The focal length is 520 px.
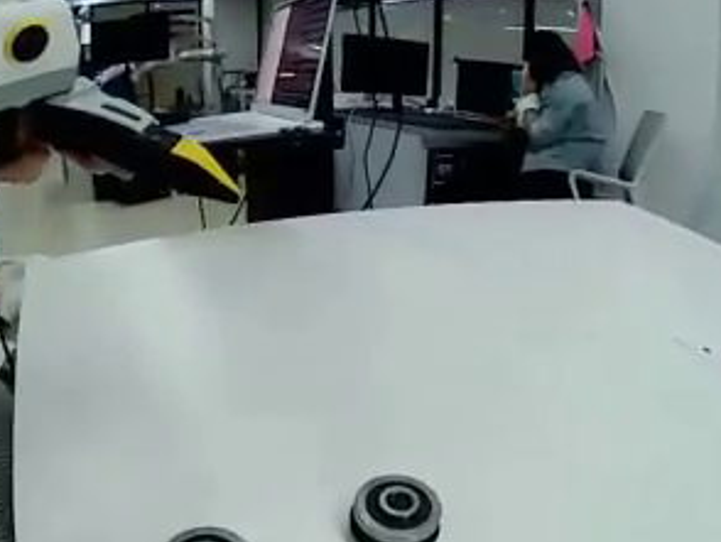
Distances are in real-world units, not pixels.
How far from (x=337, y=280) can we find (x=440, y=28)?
13.311 feet

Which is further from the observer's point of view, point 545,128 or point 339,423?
point 545,128

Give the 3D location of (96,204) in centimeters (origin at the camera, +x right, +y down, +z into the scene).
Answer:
(-186.0, -53.6, 338.8)

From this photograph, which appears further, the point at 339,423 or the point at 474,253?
the point at 474,253

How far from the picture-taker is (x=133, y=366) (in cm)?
34.4

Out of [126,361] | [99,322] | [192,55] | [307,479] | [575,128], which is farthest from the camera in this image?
[192,55]

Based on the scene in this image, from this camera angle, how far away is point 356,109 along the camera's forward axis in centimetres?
256.8

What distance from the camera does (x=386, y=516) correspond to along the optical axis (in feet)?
0.708

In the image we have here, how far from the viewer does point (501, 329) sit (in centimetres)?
44.3

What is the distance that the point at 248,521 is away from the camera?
0.226 meters

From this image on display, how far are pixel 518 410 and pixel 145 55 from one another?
3534 millimetres

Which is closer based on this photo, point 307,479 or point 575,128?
point 307,479

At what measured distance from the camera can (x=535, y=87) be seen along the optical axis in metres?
2.235

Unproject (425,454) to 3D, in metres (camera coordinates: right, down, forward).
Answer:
(0.040, 0.103, 0.284)

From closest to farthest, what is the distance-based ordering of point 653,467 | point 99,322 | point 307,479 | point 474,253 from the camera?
point 307,479
point 653,467
point 99,322
point 474,253

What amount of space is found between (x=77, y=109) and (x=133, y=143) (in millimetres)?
43

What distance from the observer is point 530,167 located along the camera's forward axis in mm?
2238

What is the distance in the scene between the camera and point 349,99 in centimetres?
273.2

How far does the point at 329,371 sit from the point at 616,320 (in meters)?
0.317

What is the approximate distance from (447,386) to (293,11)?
78.1 centimetres

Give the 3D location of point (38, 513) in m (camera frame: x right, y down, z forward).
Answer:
(-0.163, 0.121, 0.206)

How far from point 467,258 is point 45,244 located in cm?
276.8

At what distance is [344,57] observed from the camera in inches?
101.01
